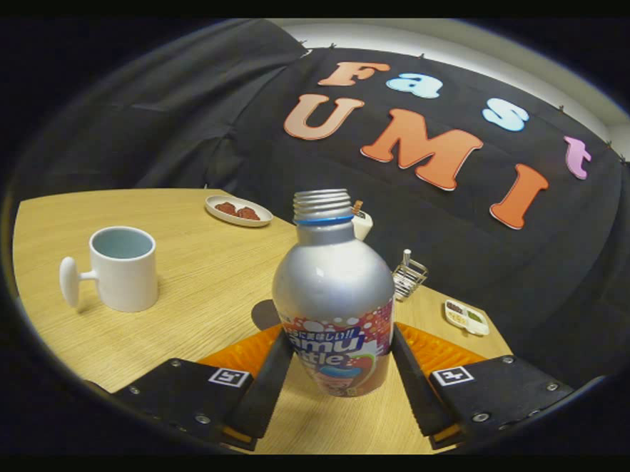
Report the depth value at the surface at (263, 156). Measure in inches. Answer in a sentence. The surface at (263, 156) is at a depth of 39 inches.
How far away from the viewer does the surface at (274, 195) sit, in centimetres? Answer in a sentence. The surface at (274, 195) has a depth from the camera of 100 centimetres.
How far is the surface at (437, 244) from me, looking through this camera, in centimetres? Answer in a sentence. The surface at (437, 244) sits 74 centimetres from the camera.
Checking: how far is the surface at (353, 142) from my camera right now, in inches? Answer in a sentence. The surface at (353, 142) has a depth from the camera of 32 inches.
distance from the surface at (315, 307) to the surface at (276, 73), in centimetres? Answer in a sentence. Measured point to point, the surface at (315, 307) and the surface at (276, 73) are 130 centimetres apart.
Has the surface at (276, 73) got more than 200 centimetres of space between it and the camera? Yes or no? No.
